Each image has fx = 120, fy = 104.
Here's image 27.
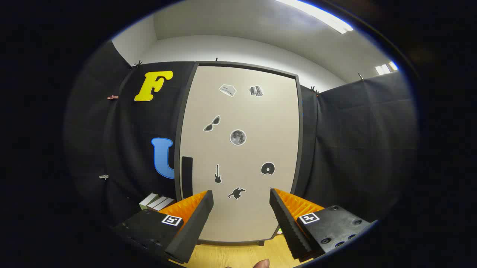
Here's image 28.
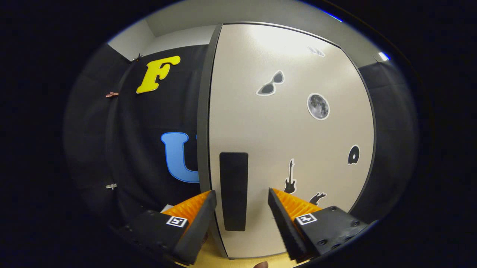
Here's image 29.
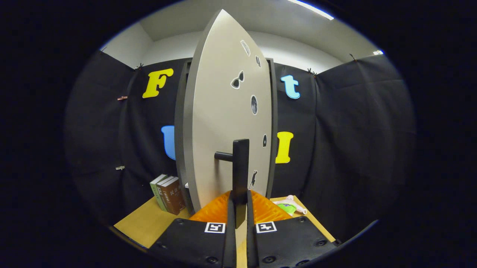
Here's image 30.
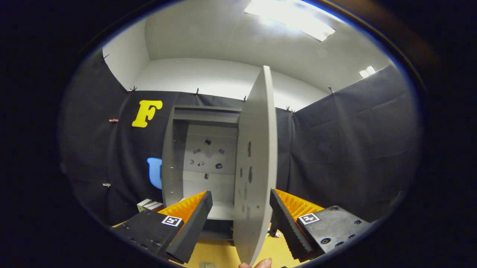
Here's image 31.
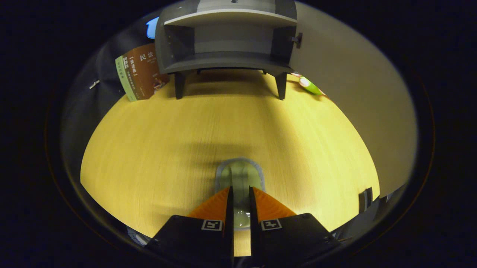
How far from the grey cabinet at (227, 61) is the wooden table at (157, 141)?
Looks like 284 mm.
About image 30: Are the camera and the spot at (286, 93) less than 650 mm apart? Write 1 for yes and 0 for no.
0
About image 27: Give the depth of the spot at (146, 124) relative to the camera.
I'd estimate 799 mm.
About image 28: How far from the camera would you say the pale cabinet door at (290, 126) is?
Somewhere near 168 mm.
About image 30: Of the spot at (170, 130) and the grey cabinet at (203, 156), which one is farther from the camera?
The grey cabinet at (203, 156), it's more distant.
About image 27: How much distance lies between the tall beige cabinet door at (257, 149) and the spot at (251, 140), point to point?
It comes to 35 mm.
